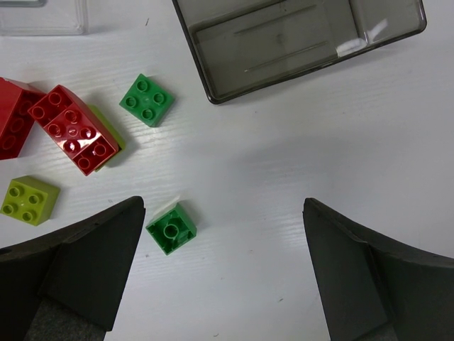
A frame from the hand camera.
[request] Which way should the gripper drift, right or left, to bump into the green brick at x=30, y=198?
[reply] left
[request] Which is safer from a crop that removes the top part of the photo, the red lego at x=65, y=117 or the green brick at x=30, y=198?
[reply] the green brick
